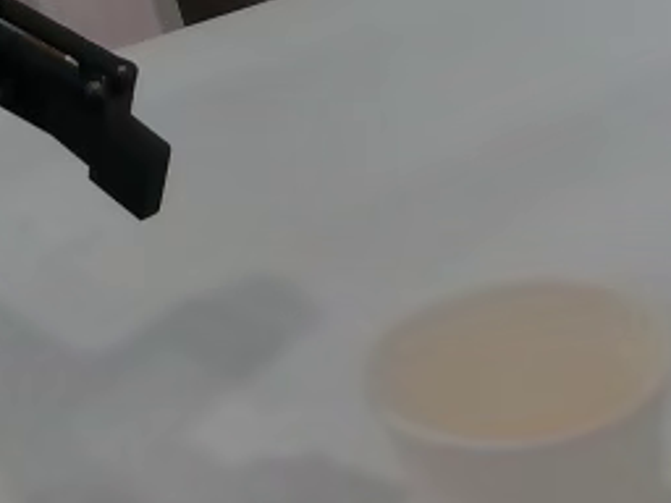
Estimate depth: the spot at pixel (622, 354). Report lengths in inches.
The camera is 15.2 in from the spot at pixel (622, 354).
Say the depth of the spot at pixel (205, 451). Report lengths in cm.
50.4 cm or so.
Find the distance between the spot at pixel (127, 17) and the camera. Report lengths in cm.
Roughly 198.6 cm from the viewpoint.
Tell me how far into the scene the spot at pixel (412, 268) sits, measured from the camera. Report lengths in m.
The depth is 0.582 m.
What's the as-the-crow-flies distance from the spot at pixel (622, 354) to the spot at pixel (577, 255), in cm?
Looks like 18.6 cm.
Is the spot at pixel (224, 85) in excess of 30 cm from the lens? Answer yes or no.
Yes.
